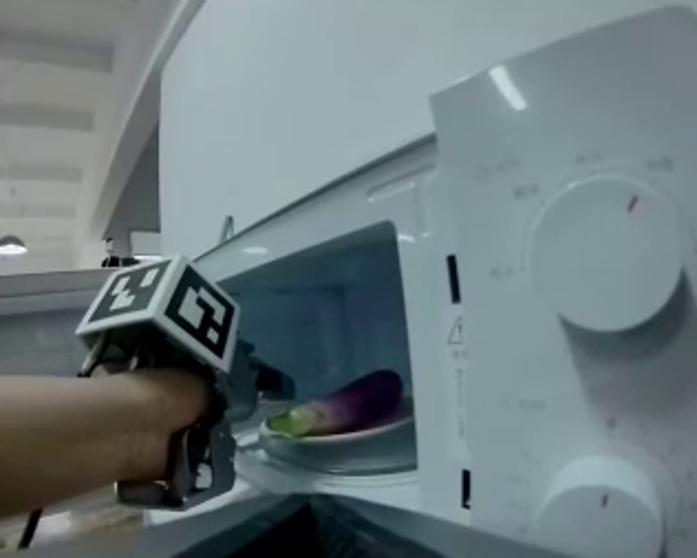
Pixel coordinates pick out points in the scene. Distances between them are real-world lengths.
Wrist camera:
Question: What's the as-the-crow-flies distance from the spot at pixel (x=137, y=51) to the spot at pixel (x=347, y=239)?
Answer: 2.81 meters

Question: Under 0.2 meters from the camera, the spot at pixel (x=261, y=334)? Yes or no?
Answer: no

Question: What is the distance between the camera and the spot at pixel (x=433, y=462)?
Answer: 0.15 meters

